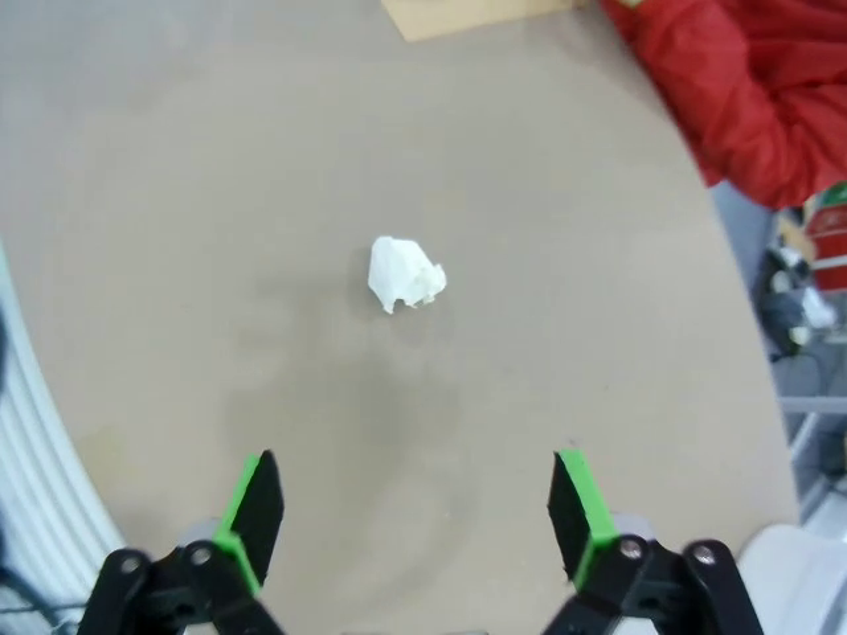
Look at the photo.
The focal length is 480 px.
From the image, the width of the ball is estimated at 55 millimeters.
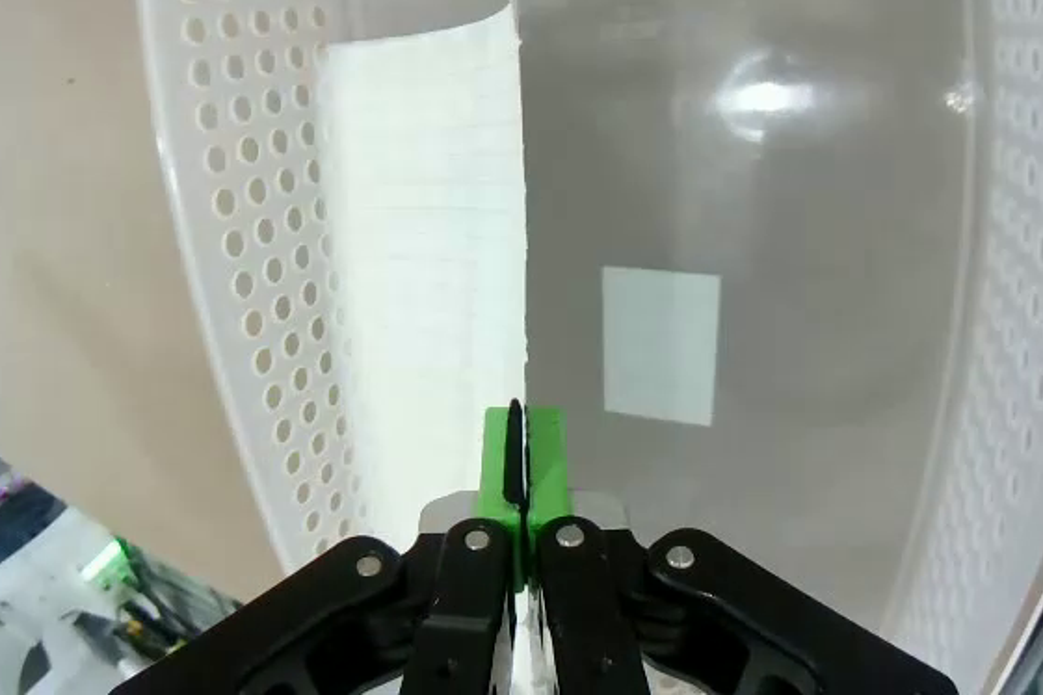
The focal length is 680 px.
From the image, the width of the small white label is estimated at 36 millimeters.
